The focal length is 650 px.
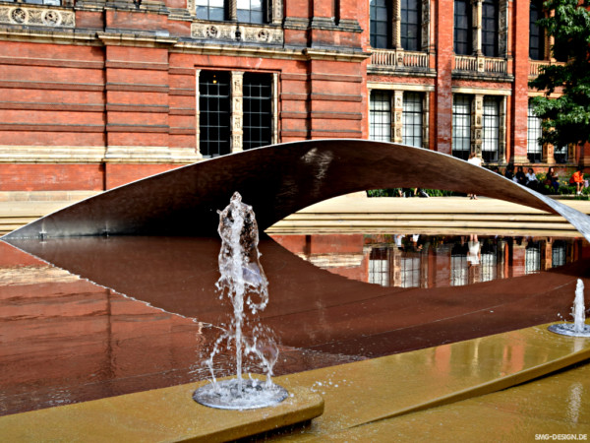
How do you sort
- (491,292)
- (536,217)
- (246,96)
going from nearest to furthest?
(491,292), (536,217), (246,96)

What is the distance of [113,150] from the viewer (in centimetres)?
1920

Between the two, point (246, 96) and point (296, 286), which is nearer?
point (296, 286)

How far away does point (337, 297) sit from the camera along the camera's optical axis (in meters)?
6.18

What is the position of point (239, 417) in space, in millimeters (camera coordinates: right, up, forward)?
(-203, -715, 2352)

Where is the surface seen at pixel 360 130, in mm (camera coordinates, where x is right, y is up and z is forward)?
(2239, 3115, 22094)

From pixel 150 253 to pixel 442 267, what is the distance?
430cm

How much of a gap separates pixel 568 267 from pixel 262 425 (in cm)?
709

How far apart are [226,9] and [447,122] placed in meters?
13.2

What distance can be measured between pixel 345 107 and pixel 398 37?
31.9ft

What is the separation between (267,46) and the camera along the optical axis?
69.1 feet

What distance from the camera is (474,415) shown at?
267 centimetres

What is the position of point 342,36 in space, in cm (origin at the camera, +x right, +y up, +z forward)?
(160, 617, 2159)

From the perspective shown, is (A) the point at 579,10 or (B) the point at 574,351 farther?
(A) the point at 579,10

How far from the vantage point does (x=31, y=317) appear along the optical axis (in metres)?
5.21

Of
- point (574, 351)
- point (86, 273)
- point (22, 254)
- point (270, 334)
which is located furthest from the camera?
point (22, 254)

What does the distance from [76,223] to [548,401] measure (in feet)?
32.5

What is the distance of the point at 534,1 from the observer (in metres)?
32.9

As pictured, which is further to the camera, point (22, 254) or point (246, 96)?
point (246, 96)

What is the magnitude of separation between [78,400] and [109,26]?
1767cm

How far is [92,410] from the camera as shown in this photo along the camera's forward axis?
245 centimetres

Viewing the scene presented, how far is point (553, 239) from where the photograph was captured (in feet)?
39.5

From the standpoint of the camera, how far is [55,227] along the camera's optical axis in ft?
37.9
